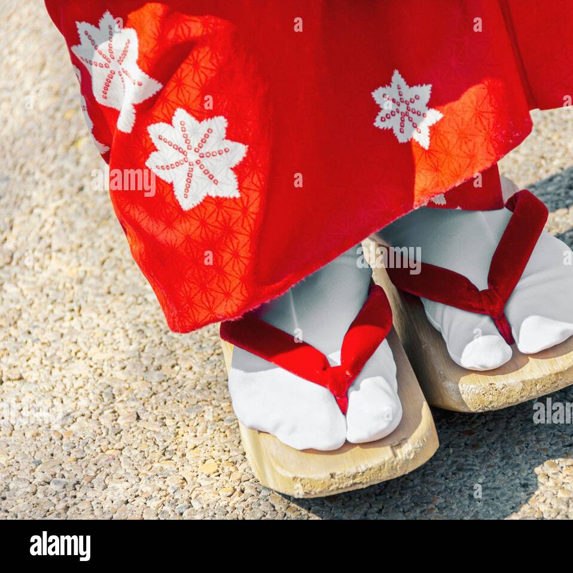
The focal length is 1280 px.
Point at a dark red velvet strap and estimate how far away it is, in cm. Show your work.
Position in the image: (311, 356)
Opposite edges: (222, 339), (383, 340)
Span in pixels = sqrt((383 - 222)^2 + (340 - 339)^2) = 161 px
True span: about 8.1 cm
Depth = focal length * true span / span in pixels = 1280 * 8.1 / 161 = 64.4 cm
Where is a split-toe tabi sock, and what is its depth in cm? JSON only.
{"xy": [472, 258], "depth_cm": 68.1}
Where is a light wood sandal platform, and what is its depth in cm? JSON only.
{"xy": [488, 383], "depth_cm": 65.2}
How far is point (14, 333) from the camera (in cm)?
82.9
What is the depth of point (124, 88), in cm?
60.6
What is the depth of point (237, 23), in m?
0.586
